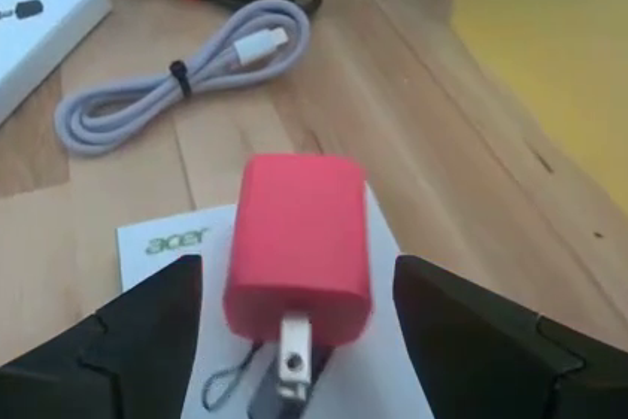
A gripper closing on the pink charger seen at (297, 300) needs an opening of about 0.031 meters.
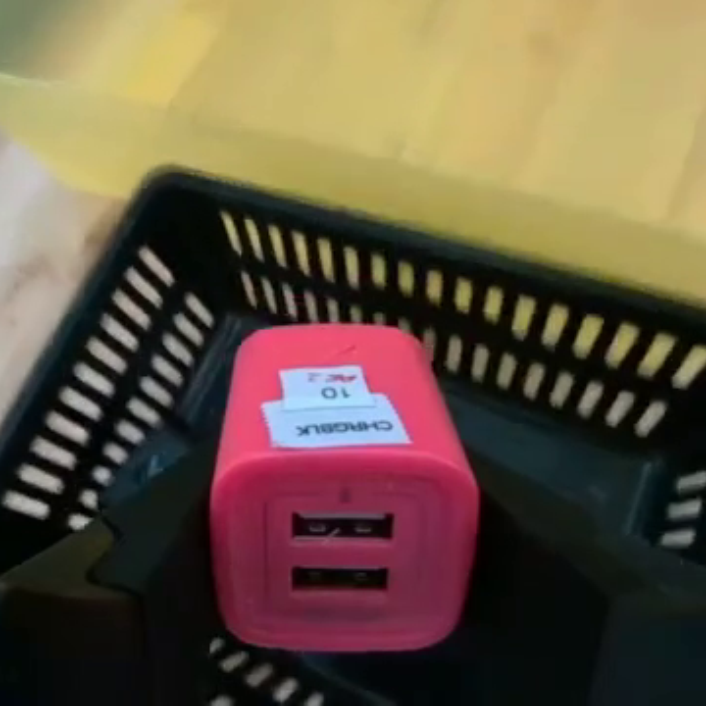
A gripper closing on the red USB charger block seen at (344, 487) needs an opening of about 0.033 meters.
